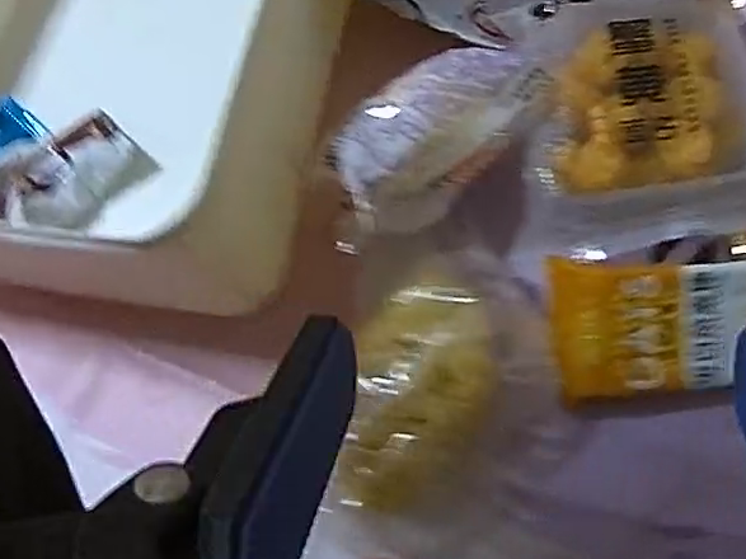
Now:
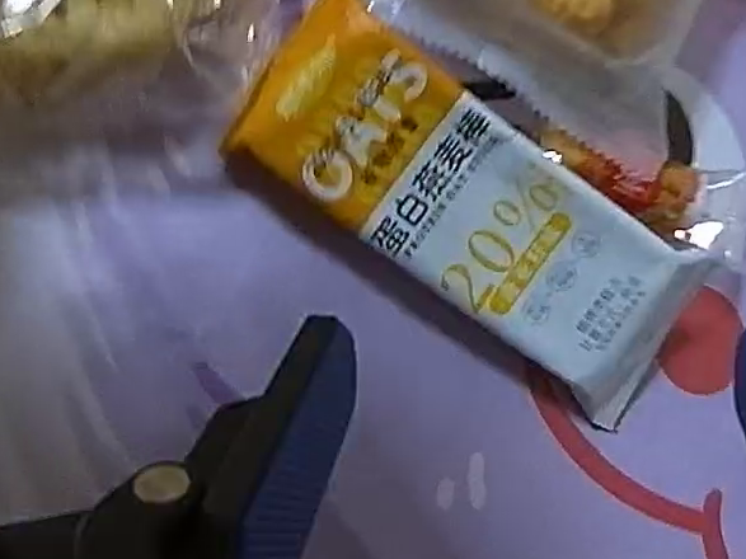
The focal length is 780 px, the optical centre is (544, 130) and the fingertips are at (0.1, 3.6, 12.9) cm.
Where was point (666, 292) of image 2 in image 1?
out of view
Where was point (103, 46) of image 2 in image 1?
[463, 415]
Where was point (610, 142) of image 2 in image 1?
out of view
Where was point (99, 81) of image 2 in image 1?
[474, 434]
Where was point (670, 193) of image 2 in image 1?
out of view
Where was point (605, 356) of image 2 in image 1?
out of view
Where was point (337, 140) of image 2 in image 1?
[633, 351]
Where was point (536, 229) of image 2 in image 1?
out of view
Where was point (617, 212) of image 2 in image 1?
out of view
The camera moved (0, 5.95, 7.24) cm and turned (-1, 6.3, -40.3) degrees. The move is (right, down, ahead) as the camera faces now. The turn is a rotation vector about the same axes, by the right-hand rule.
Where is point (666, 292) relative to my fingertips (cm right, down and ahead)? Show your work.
Same point in image 1: out of view, so can't triangulate
Depth ≈ 19.3 cm
Right of the camera = (x - centre x) * depth / focal length = (666 - 544) * 19.3 / 780 = 3.0 cm
Down from the camera = (y - centre y) * depth / focal length = (292 - 130) * 19.3 / 780 = 4.0 cm
From the fingertips = (right, down, depth) - fingertips = (3.0, 4.0, 19.3) - (0.1, 3.6, 12.9) = (2.9, 0.4, 6.4) cm
Between the fingers? no
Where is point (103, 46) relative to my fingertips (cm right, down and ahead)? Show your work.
Same point in image 1: (463, 415)
Lens distortion: too large to triangulate
Depth ≈ 15.9 cm
Right of the camera ≈ -10.2 cm
Down from the camera ≈ -1.9 cm
From the fingertips = (right, down, depth) - fingertips = (-10.2, -1.9, 15.9) - (0.1, 3.6, 12.9) = (-10.3, -5.5, 3.0) cm
Between the fingers? no
